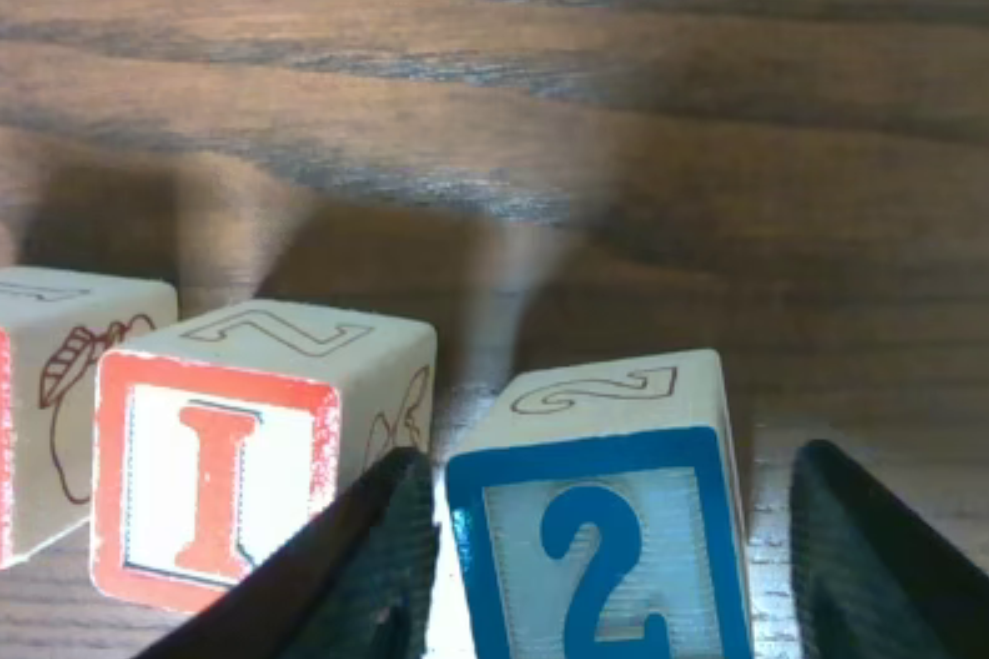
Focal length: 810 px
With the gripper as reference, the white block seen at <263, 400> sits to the left.
